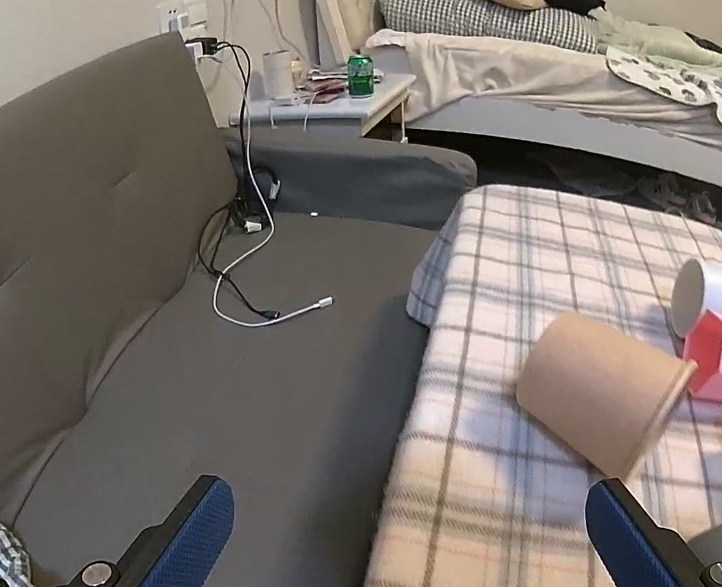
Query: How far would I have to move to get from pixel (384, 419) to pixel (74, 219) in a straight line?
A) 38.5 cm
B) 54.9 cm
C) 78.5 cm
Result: B) 54.9 cm
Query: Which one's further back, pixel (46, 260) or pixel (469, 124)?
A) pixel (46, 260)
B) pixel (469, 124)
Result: B) pixel (469, 124)
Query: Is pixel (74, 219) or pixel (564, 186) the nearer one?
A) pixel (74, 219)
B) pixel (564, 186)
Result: A) pixel (74, 219)
